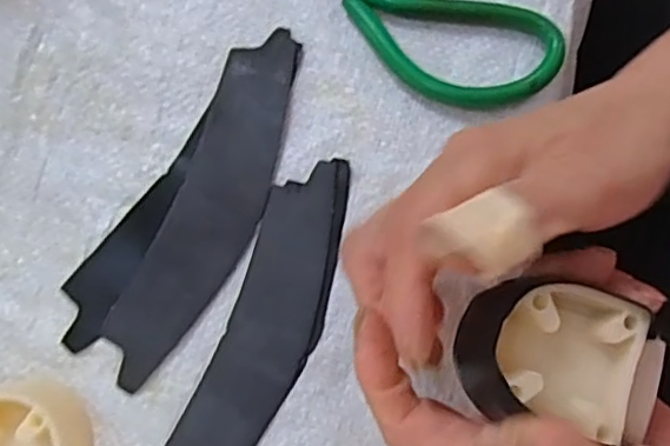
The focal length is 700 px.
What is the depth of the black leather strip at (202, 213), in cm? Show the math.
Opposite edges: (291, 34), (125, 391)
True size ≈ 16.8 cm
Size in pixels = √((291 - 125)² + (391 - 34)²) = 394 px
Depth = focal length × true size / size in pixels = 700 × 16.8 / 394 = 29.8 cm
